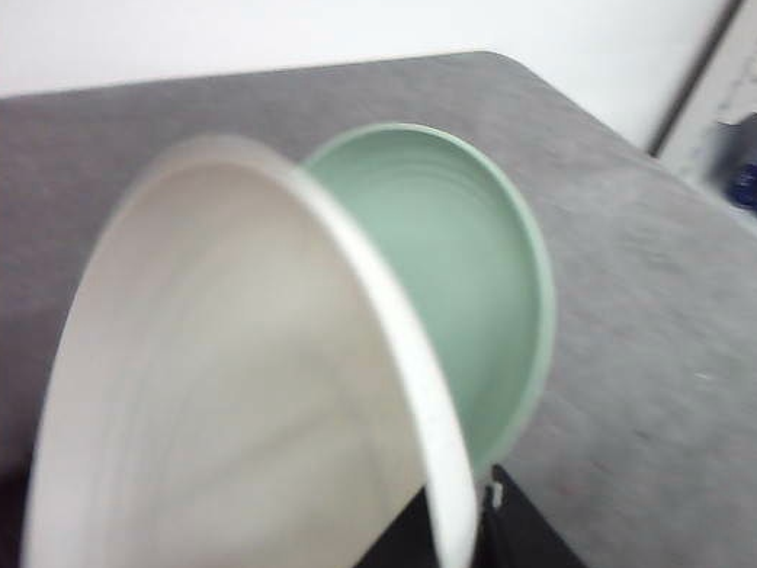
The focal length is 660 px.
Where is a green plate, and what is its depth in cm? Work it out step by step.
Location: (455, 230)
Edges: (382, 125), (535, 400)
Size in the image = √((535 − 382)² + (400 − 125)²) = 315 px
True size ≈ 16.4 cm
Distance = focal length × true size ÷ size in the image = 660 × 16.4 ÷ 315 = 34.4 cm
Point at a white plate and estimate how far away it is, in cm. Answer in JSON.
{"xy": [249, 406], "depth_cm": 17.9}
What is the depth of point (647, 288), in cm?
63.6
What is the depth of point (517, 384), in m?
0.32
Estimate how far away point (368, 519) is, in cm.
15.6
